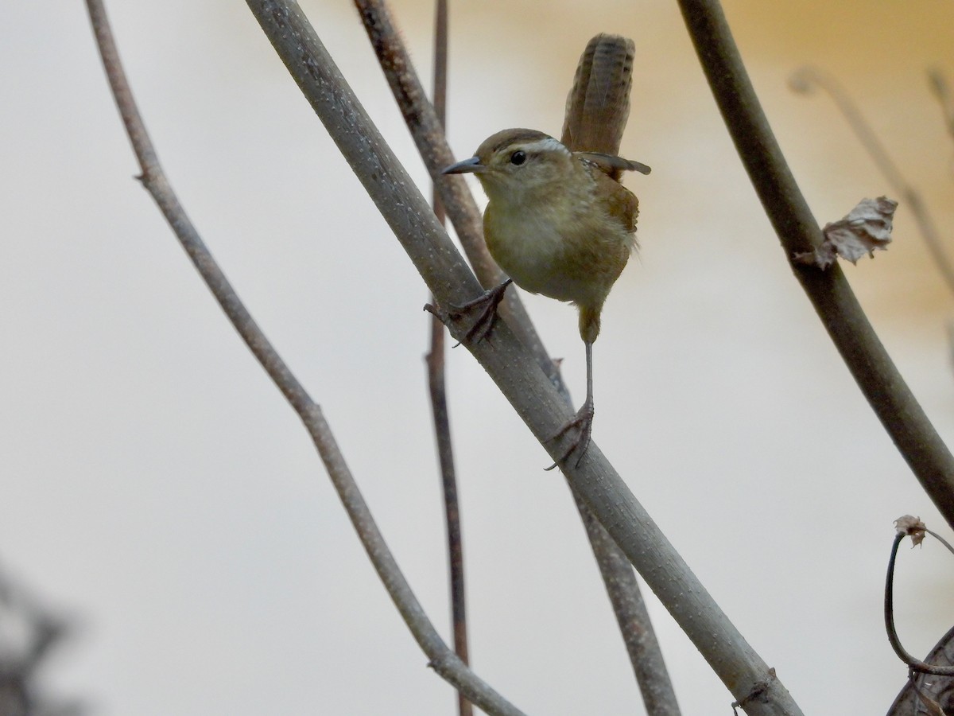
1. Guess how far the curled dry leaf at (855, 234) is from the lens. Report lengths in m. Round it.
0.35 m.
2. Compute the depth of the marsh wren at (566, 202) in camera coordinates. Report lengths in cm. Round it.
42 cm.
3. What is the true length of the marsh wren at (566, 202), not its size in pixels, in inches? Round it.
5 in.
